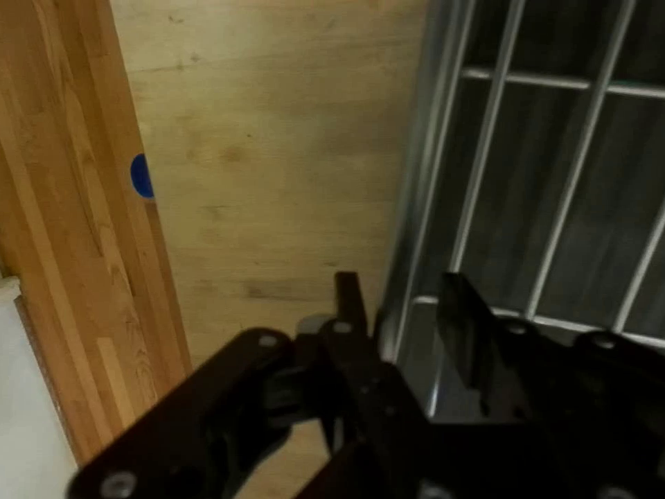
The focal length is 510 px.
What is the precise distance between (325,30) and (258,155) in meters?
0.065

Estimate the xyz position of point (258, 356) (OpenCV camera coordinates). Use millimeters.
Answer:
(-17, 24, 112)

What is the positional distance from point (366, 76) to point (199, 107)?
82 millimetres

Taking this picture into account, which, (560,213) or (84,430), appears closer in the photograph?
(560,213)

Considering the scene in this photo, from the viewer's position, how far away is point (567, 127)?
0.596ft

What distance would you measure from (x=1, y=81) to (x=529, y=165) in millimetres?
1490

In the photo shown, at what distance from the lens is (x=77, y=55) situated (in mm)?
1206

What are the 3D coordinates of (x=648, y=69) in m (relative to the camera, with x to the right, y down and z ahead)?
(0.102, -0.058, 0.171)

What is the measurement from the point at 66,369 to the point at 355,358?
5.734ft

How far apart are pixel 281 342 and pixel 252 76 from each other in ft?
0.507

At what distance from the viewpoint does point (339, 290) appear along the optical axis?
150 millimetres

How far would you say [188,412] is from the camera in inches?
3.68

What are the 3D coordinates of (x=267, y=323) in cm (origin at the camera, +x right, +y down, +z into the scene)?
(-3.6, 4.1, 27.9)

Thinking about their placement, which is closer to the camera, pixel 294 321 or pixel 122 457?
pixel 122 457

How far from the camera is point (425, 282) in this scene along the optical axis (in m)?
0.215

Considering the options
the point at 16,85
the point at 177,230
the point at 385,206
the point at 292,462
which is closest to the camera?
the point at 385,206

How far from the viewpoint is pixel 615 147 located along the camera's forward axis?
18.2 centimetres

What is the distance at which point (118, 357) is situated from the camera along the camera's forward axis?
5.017 feet

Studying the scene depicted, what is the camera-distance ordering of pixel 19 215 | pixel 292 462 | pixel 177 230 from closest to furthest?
pixel 177 230
pixel 292 462
pixel 19 215

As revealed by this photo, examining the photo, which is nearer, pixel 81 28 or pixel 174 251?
pixel 174 251

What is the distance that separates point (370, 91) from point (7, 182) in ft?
4.885

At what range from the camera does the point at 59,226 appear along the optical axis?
1396mm

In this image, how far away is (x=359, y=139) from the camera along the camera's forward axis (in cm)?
23.3
